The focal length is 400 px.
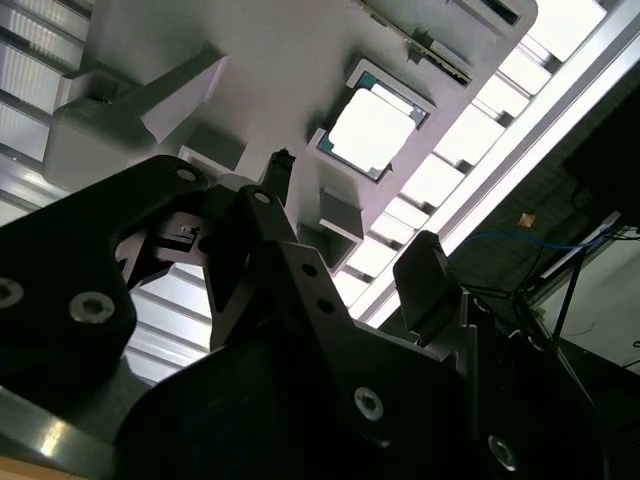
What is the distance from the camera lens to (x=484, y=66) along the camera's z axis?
233mm

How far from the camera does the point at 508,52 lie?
0.752 ft

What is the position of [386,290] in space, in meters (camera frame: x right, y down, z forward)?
(0.058, 0.045, 0.343)

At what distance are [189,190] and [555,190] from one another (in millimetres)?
1313

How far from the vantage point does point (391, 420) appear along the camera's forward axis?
0.065 meters

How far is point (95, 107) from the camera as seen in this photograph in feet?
0.408

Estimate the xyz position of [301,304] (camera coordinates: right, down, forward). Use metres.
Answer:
(-0.003, 0.013, 0.079)

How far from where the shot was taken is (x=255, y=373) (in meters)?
0.068

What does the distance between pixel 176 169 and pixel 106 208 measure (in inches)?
1.10

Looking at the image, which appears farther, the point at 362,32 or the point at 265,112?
the point at 265,112

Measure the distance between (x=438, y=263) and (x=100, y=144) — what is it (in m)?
0.117

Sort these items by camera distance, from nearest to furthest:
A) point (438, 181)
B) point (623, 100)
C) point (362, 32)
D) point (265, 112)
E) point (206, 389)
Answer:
point (206, 389)
point (362, 32)
point (265, 112)
point (438, 181)
point (623, 100)

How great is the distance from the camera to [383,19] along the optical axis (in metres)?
0.219

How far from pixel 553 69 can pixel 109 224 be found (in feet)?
0.874

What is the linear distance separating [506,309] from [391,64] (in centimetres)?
130.3

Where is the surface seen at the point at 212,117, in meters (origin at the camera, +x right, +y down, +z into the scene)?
(-0.069, -0.078, 0.255)

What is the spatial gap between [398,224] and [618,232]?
41.65 inches

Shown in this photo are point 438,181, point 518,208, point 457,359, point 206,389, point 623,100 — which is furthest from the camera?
point 518,208

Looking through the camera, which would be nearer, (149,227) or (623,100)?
(149,227)

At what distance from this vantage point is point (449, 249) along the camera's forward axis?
31.3cm

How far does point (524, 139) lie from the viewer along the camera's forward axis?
26.5cm

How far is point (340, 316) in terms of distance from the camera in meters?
0.081
